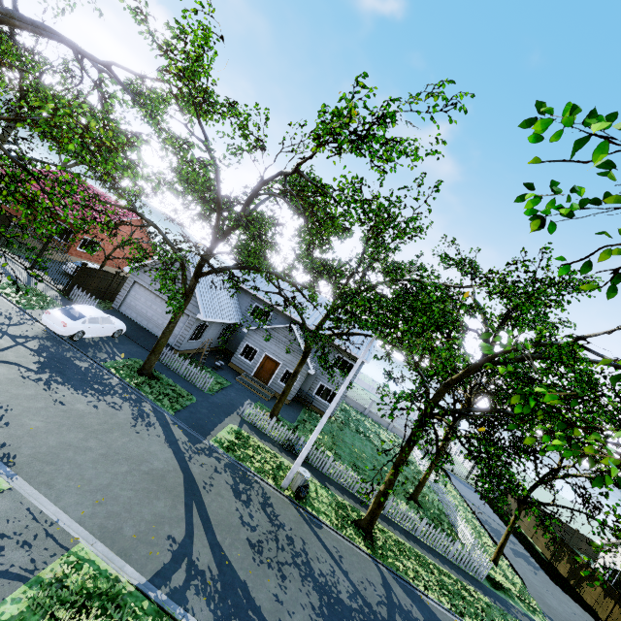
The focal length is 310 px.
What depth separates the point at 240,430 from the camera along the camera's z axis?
675 inches

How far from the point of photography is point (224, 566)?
360 inches

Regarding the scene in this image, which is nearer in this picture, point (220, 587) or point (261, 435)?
point (220, 587)

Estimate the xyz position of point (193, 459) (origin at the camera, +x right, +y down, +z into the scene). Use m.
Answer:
(-4.83, 6.15, 12.82)

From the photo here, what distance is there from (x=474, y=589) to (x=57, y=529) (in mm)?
18187

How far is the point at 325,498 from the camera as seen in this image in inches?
615

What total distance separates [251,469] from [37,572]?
8.76 m

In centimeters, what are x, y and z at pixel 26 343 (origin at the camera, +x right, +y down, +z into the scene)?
(-1256, 148, 1374)

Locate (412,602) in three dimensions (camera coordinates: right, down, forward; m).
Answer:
(4.04, 11.51, 12.26)

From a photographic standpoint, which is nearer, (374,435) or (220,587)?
(220,587)

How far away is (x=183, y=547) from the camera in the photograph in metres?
8.95

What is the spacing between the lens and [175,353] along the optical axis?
21469 mm

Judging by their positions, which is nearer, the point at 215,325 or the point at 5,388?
the point at 5,388

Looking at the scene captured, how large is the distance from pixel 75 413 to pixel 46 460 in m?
2.62

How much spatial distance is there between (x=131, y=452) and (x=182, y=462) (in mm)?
1978

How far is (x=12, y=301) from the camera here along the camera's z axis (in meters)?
16.4

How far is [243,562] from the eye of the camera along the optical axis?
378 inches

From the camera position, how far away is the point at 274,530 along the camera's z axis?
11633 mm

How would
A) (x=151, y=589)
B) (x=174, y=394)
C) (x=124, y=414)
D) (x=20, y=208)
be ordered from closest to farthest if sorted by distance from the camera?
(x=151, y=589) → (x=20, y=208) → (x=124, y=414) → (x=174, y=394)

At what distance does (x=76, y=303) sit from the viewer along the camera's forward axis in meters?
20.5

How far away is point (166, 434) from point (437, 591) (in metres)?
13.7

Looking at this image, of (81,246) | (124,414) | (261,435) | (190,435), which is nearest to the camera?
(124,414)

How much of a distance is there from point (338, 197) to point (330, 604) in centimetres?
1354
